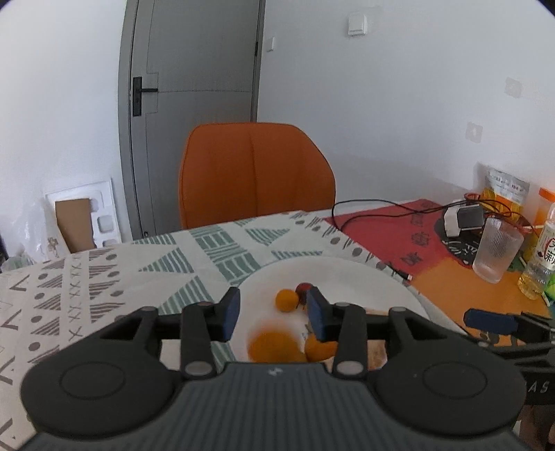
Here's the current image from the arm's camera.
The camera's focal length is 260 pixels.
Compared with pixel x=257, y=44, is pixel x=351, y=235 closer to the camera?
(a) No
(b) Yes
b
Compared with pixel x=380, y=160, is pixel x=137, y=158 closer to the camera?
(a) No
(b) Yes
a
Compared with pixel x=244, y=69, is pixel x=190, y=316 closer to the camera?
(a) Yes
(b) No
a
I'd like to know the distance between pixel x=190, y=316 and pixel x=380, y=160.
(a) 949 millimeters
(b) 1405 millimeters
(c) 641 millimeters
a
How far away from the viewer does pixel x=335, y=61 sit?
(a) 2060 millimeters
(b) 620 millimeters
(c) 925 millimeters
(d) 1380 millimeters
c
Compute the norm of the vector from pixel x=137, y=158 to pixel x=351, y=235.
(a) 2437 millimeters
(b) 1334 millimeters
b
